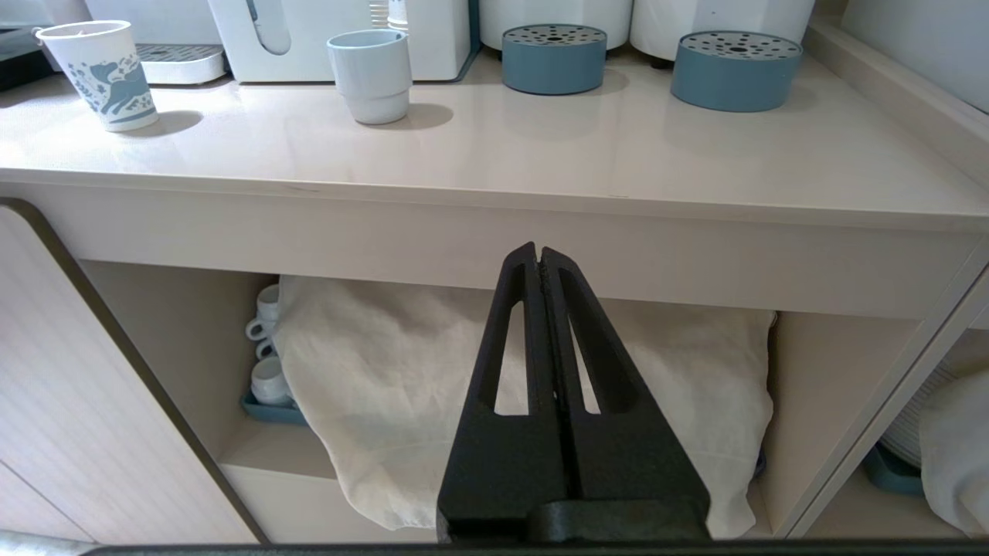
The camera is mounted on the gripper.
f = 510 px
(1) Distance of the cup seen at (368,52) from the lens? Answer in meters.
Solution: approximately 0.467 meters
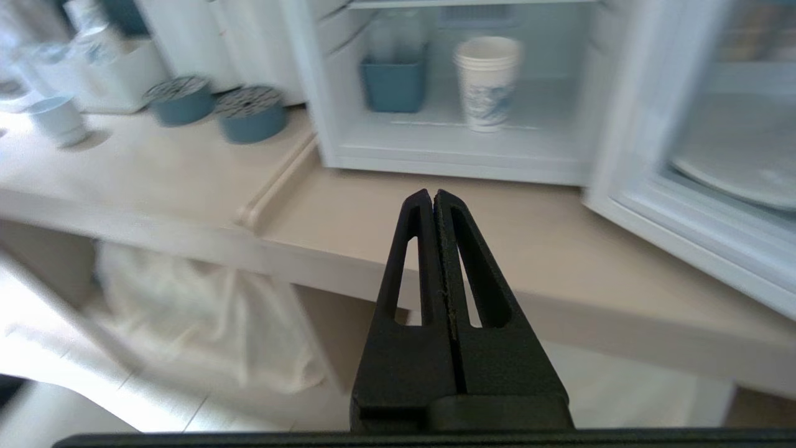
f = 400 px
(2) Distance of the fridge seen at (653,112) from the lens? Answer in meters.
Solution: approximately 0.348 meters
